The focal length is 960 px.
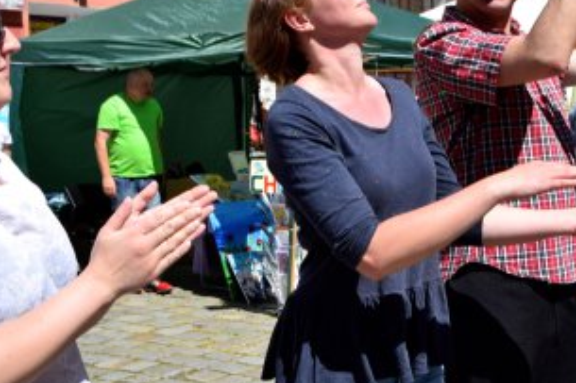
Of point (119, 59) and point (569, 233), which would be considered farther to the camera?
point (119, 59)

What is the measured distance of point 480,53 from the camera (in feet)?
7.14

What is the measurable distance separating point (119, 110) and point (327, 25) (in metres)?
6.85

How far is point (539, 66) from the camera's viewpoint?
203cm

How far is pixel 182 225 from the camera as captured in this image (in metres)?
1.56

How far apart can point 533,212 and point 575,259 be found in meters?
0.35

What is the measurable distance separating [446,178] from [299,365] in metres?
0.57

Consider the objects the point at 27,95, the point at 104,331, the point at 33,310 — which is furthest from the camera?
the point at 27,95

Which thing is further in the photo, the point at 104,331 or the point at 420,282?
the point at 104,331

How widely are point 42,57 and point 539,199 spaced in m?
8.00

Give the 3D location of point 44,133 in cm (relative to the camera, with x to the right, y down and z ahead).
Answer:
(-280, -68, 1146)

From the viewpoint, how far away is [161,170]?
933 cm

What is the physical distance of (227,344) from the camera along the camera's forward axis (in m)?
6.87

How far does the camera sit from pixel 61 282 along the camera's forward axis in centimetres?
175

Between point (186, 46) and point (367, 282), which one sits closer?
point (367, 282)

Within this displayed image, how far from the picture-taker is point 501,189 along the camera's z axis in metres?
1.79

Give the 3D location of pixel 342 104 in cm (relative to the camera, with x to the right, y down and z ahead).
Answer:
(12, -19, 210)

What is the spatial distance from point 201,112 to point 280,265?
15.9ft

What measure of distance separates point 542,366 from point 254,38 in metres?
1.10

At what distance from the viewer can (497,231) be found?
84.0 inches

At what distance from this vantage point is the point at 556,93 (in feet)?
8.13

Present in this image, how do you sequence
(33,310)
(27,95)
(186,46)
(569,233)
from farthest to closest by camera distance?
(27,95), (186,46), (569,233), (33,310)

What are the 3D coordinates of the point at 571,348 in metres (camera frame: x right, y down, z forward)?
(0.74, 0.41, 2.45)
